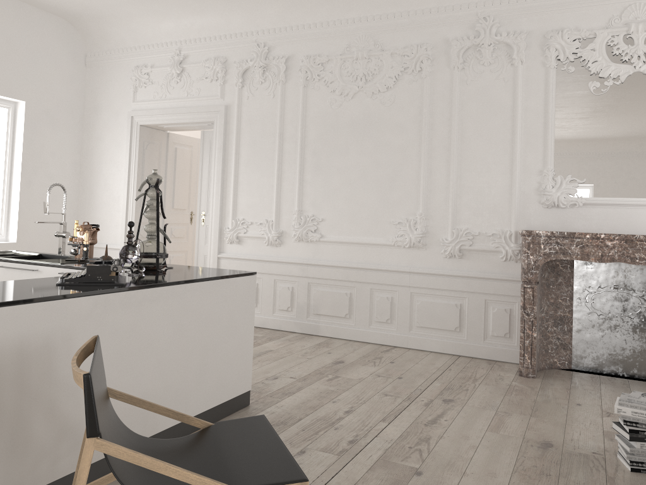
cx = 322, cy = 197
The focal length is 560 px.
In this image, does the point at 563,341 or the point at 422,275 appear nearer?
the point at 563,341

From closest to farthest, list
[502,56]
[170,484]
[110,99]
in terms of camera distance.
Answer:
[170,484] < [502,56] < [110,99]

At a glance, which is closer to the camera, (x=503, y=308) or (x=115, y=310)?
(x=115, y=310)

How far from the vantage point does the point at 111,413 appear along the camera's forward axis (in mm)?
2054

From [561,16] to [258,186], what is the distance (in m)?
3.60

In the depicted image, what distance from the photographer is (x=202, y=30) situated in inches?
273

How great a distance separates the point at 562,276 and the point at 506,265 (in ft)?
1.60

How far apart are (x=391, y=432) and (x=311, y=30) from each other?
4.45 metres

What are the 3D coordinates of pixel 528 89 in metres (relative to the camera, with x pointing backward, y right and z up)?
(-5.27, 1.94, 1.02)

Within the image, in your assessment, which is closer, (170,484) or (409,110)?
(170,484)

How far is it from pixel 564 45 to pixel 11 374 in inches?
196

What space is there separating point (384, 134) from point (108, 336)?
12.7 ft

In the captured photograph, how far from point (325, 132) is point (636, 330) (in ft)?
11.6

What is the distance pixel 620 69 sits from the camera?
4.93m

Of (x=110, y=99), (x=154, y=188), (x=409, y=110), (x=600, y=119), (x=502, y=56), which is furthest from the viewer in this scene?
(x=110, y=99)

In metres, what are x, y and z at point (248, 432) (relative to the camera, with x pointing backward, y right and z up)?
(-2.20, -0.29, -0.93)

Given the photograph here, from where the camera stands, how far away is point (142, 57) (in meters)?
7.38

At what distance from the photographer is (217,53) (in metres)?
6.87

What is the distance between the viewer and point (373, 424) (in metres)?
3.47

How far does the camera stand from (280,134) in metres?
6.40

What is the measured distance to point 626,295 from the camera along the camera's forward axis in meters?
4.92

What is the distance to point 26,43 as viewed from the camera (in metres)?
7.01

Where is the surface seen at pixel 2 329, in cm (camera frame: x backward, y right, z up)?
(-213, -123, -51)
